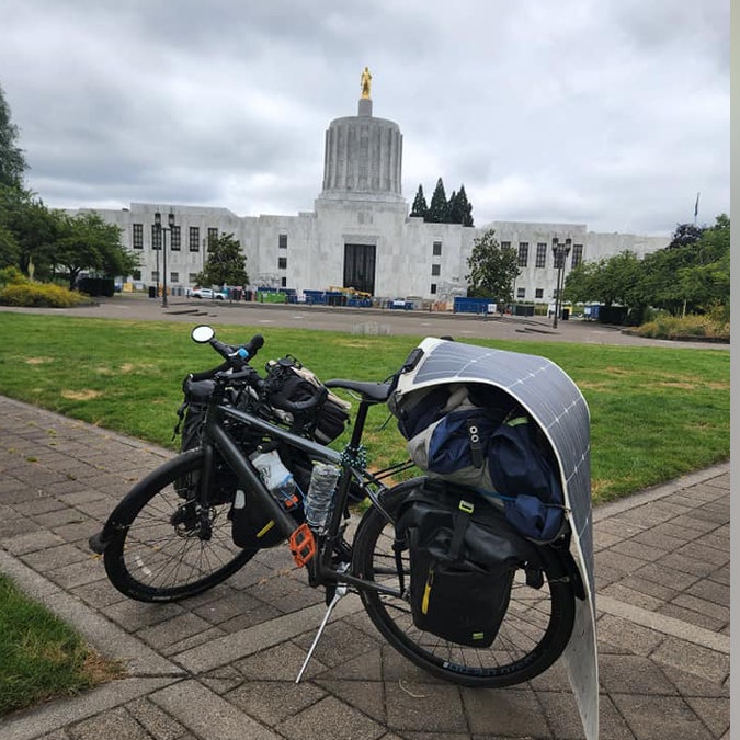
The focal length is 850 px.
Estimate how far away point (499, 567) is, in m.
2.144
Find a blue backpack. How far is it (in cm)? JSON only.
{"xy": [486, 456], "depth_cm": 213.0}
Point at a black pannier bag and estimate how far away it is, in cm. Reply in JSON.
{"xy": [458, 564], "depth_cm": 216.0}
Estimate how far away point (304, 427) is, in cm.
270.1
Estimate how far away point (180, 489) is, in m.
2.834
